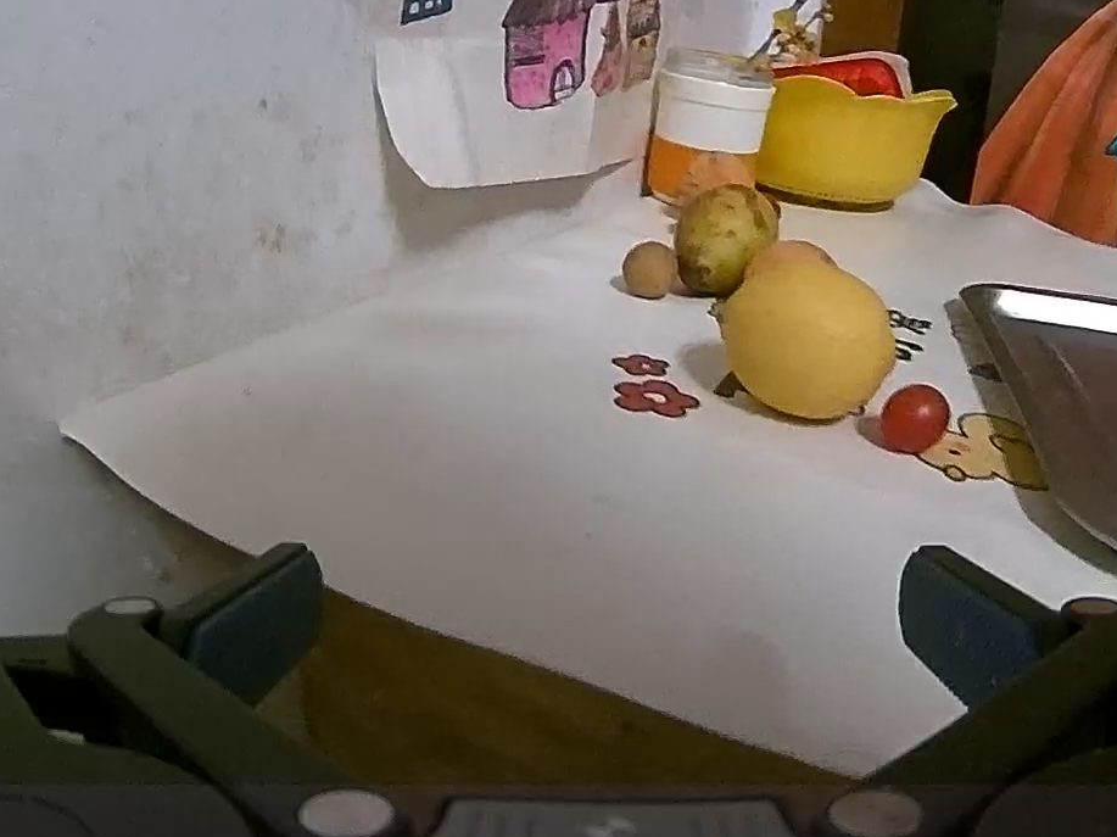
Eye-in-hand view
Q1. how wide the round yellow lemon located at [809, 338] is?
Options: 11.1 cm | 5.9 cm
A1. 5.9 cm

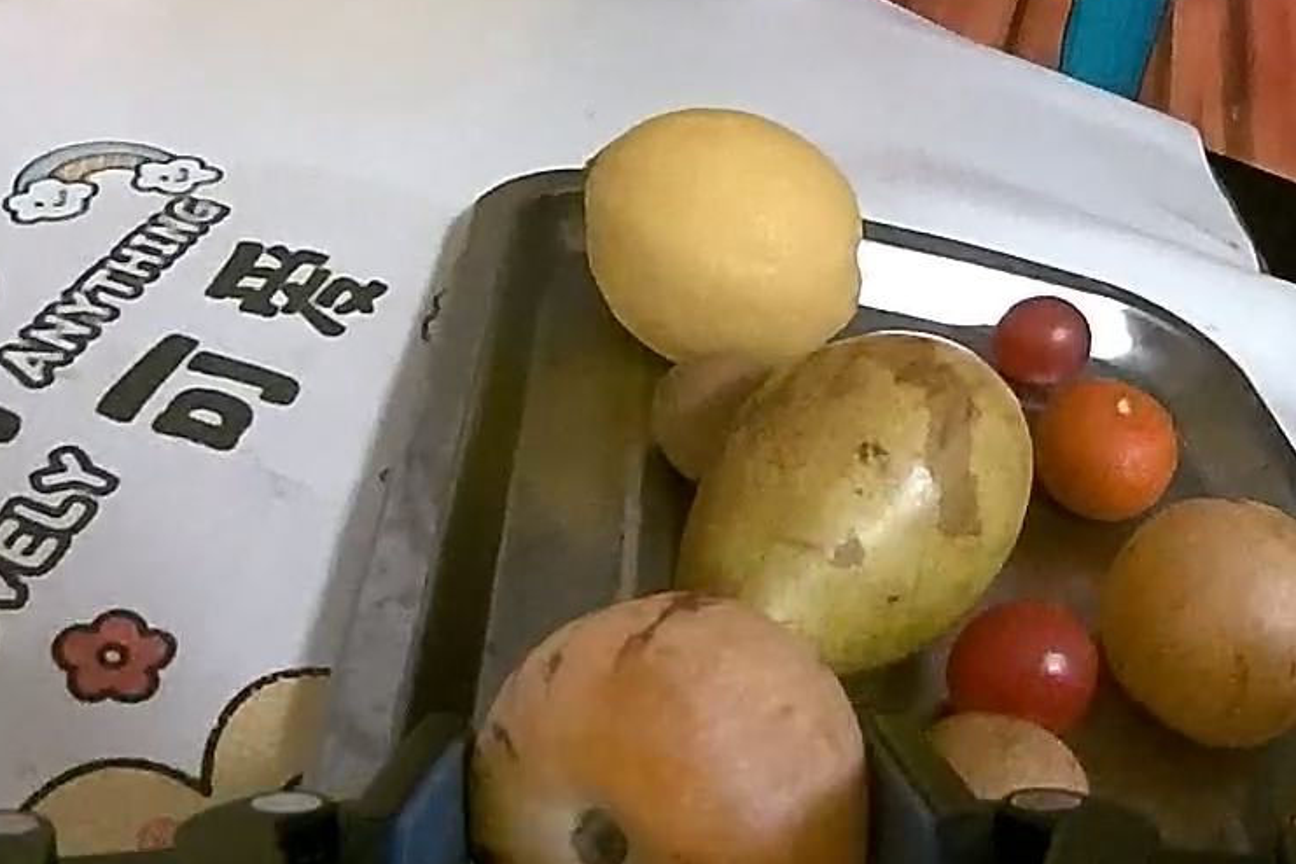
Q2. how wide the tan round fruit located at [724, 233] is?
Options: 9.1 cm | 5.8 cm | 22.5 cm | 14.3 cm
A2. 5.8 cm

